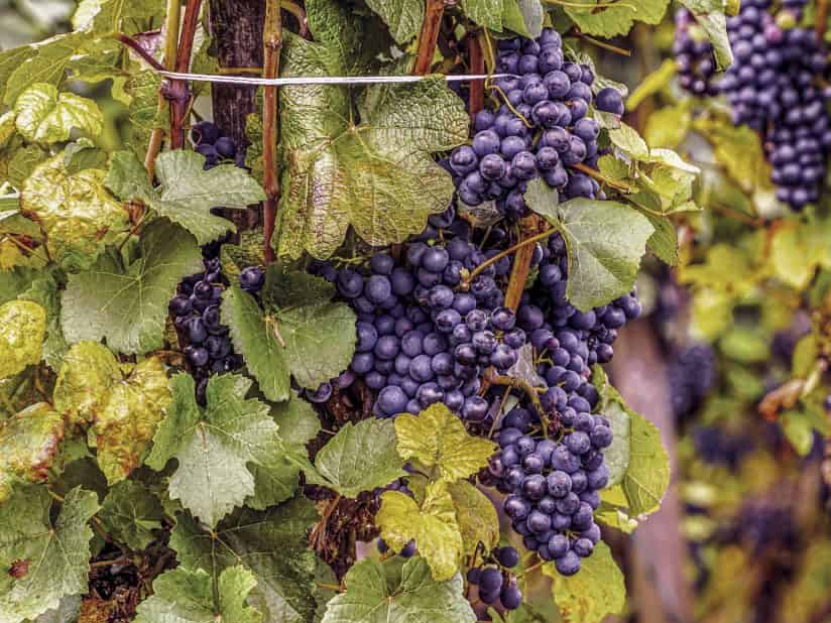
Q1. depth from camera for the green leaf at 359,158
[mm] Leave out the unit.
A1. 848

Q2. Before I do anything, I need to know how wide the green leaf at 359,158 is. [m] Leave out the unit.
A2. 0.125

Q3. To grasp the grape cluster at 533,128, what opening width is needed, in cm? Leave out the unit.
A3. 8.7

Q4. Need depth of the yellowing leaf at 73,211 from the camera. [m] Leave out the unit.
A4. 0.829

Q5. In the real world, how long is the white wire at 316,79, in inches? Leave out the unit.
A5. 7.6

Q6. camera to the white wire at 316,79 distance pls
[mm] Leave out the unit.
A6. 838

